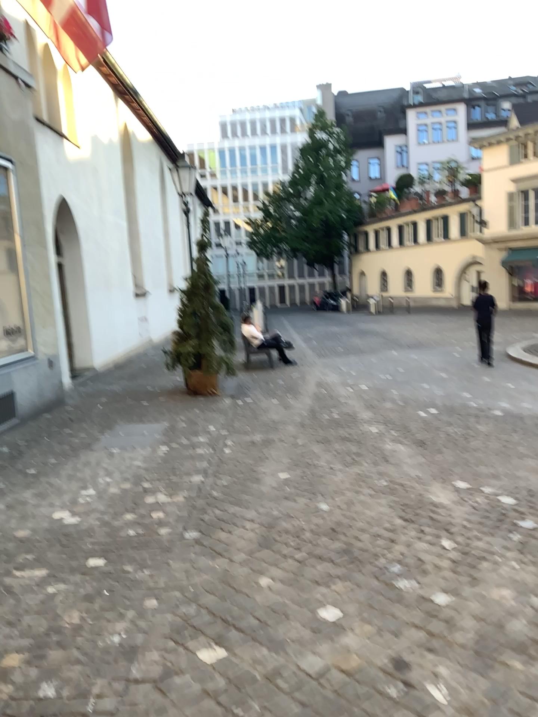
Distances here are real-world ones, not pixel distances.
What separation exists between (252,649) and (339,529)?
1449 mm

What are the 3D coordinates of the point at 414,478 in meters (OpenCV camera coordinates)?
(1.18, 1.03, 4.79)

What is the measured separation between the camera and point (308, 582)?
3176 millimetres

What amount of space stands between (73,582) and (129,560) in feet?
1.21

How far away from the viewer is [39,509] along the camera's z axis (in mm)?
4707

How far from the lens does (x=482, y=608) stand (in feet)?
9.05

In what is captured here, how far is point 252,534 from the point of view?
3.93 meters

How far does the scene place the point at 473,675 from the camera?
2270mm

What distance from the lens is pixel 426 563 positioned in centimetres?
329

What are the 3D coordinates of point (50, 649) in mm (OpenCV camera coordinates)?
(-964, 1328, 2646)

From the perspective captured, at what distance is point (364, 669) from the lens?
236cm

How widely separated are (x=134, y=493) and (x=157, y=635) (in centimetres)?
235

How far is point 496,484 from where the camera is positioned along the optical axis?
14.8ft

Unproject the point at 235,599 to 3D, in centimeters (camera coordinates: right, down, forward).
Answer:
(-17, 127, 304)

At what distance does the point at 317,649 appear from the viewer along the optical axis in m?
2.53
